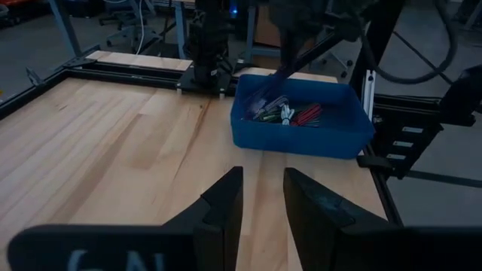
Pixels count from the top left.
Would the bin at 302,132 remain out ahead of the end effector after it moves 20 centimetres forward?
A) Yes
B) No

A) Yes

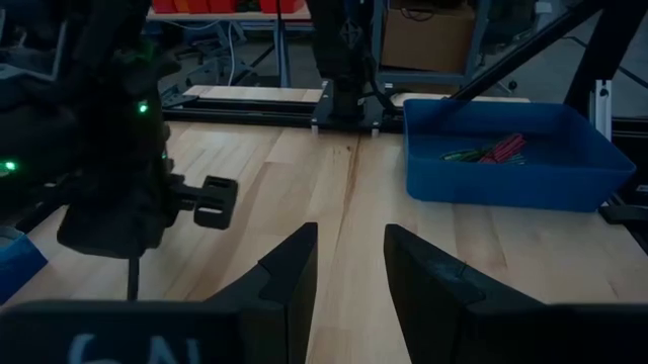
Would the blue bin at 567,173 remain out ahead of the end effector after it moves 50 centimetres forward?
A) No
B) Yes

A) No

